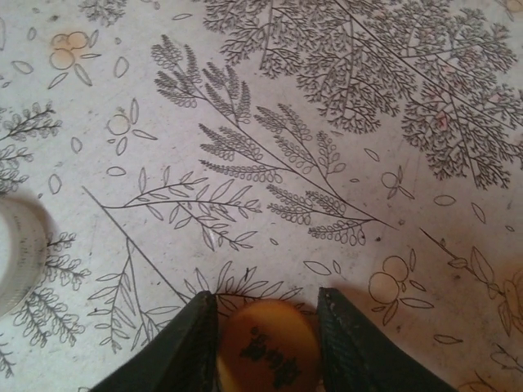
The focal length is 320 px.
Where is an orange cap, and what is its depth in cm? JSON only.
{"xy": [269, 352], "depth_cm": 8.7}
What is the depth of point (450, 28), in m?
0.128
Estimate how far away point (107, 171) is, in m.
0.109
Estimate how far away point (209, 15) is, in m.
0.126
